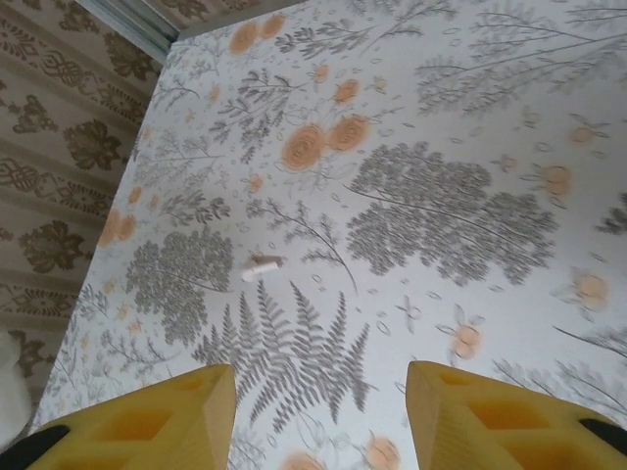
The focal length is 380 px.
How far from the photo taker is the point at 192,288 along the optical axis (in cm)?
33.5

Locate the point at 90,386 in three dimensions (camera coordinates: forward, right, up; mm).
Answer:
(380, -227, -152)

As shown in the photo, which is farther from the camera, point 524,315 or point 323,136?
point 323,136

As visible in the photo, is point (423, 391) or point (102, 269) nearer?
point (423, 391)

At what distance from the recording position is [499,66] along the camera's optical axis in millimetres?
236

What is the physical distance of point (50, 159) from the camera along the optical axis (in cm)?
46.9

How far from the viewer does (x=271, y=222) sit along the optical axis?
305 mm

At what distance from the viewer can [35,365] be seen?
19.08 inches

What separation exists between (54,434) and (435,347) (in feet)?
0.609

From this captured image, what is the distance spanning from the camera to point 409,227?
0.238 meters

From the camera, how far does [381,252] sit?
0.801 ft

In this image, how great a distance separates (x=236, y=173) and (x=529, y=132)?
234mm

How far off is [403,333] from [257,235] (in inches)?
5.66

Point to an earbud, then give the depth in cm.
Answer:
(261,267), 29.8 cm

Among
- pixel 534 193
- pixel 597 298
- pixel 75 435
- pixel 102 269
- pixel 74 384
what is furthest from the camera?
pixel 102 269

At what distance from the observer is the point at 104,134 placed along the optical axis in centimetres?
51.5

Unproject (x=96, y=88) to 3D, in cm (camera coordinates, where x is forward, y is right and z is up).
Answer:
(50.0, -29.1, 19.3)

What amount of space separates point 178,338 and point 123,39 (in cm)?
43.0
